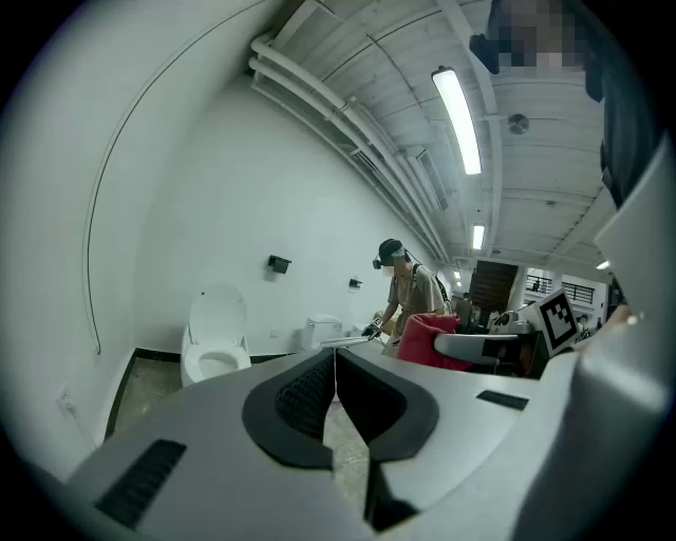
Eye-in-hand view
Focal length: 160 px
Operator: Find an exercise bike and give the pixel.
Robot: I can't see the exercise bike here.
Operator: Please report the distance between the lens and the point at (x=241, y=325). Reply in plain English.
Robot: Relative to the camera, the point at (x=241, y=325) sits at a depth of 3.0 feet.
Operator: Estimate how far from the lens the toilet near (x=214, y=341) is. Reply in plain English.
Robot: From the look of it, the toilet near (x=214, y=341) is 2.6 feet from the camera.
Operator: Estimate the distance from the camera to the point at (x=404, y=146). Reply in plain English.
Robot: The point at (x=404, y=146) is at a depth of 5.1 feet.
